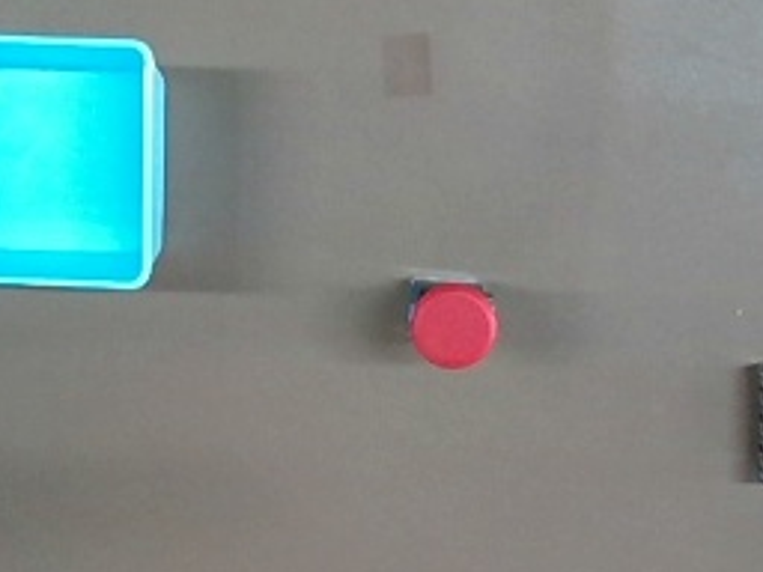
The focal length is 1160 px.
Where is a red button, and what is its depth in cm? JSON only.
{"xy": [457, 317], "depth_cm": 52.4}
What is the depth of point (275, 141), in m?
0.58
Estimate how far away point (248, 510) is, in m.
0.61
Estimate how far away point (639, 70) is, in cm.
58.0
